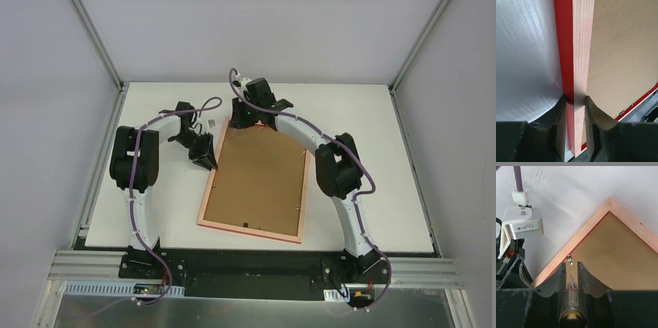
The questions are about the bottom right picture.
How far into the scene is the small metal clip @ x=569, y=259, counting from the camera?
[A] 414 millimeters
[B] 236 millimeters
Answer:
[B]
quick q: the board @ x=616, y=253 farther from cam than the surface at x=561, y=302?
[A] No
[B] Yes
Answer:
[B]
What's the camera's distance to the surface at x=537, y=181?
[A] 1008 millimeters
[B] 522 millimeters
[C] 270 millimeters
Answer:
[C]
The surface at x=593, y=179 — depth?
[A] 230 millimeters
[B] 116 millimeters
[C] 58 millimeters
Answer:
[A]
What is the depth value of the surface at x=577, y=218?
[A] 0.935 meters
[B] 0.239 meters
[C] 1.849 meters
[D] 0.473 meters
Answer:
[B]
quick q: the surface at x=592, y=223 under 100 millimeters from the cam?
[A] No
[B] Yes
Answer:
[A]
